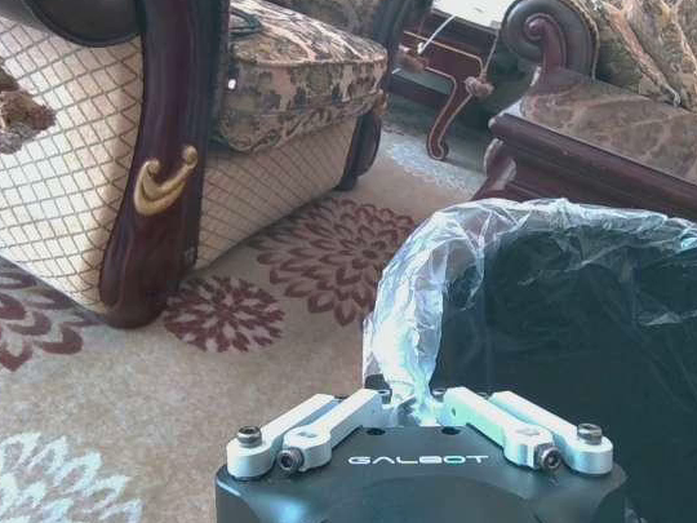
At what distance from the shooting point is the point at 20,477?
1.987 ft

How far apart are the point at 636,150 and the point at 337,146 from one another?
2.638ft

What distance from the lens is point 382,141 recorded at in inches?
77.91

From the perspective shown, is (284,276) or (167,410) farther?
(284,276)

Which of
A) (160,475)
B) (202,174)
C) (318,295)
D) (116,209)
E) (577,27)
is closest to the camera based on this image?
(160,475)

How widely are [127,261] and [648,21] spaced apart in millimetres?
1673

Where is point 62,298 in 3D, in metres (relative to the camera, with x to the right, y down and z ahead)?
(-0.471, 0.062, 0.859)

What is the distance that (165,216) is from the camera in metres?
0.75

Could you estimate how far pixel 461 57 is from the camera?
69.16 inches

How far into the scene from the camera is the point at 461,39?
1730 millimetres

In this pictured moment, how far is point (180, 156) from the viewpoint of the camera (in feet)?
2.38

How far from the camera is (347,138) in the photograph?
131.6cm

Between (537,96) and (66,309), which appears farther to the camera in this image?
(66,309)

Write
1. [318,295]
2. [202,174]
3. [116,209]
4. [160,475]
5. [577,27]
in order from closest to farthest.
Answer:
[160,475], [116,209], [202,174], [318,295], [577,27]

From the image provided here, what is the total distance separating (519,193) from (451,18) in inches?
52.48

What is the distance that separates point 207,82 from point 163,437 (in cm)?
48.7

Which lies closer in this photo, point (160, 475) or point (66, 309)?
point (160, 475)

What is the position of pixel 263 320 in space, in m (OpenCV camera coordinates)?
(-0.154, 0.109, 0.940)

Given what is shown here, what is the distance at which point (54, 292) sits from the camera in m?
0.87

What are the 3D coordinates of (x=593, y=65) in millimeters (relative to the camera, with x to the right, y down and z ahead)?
(777, -624, 1572)

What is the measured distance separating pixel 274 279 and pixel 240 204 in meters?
0.17

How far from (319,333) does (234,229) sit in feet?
0.86

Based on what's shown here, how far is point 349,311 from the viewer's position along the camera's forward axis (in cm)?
102.5
